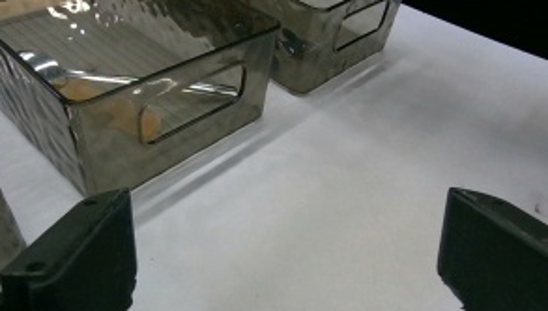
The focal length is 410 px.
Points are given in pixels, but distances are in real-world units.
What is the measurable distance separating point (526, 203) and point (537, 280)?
0.865 feet

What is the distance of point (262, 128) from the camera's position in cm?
31.5

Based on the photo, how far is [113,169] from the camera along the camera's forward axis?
0.23 meters

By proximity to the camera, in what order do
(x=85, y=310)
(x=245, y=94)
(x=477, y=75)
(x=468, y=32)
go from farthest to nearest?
(x=468, y=32) → (x=477, y=75) → (x=245, y=94) → (x=85, y=310)

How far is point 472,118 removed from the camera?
369 mm

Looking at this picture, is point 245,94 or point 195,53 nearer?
point 245,94

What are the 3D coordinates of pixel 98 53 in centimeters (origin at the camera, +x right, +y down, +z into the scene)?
(-15.5, -9.0, 35.7)

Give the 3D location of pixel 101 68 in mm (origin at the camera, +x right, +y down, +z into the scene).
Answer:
(-146, -73, 341)

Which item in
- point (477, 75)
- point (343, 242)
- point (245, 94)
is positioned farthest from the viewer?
point (477, 75)

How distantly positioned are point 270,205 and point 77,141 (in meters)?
0.12

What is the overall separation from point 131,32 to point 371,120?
0.24m

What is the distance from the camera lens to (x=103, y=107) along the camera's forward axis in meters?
0.20

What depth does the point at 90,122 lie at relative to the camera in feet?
0.64

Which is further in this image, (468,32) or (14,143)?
(468,32)

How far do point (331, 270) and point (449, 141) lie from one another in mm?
173

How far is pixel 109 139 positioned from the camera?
0.21m

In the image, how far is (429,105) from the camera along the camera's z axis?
1.229 feet

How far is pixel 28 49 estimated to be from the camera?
0.34m

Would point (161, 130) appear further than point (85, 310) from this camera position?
Yes

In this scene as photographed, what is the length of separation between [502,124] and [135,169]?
31.5 centimetres

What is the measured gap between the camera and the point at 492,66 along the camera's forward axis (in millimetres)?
453

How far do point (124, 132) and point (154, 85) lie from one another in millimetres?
30

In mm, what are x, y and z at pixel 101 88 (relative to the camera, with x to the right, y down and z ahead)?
(-136, -52, 319)
